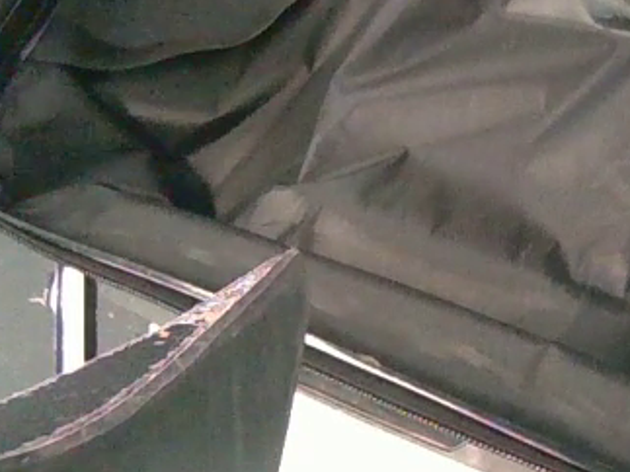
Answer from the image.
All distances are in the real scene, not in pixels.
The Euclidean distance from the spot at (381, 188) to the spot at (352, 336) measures 3.7 inches.
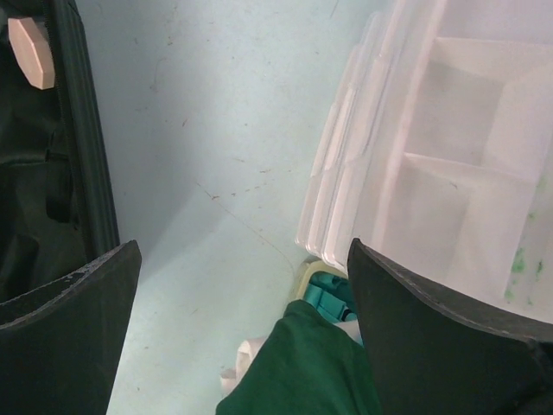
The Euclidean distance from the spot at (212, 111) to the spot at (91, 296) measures 13.3 inches.
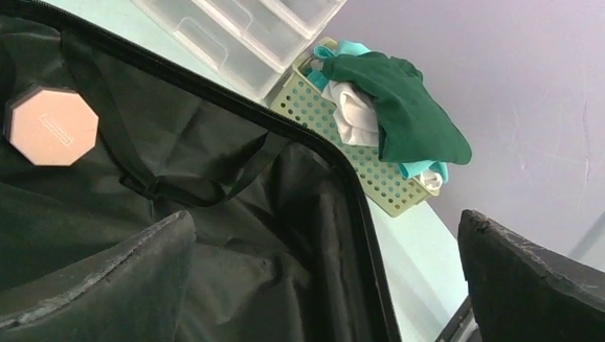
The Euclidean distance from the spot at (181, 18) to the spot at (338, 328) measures 19.4 inches.
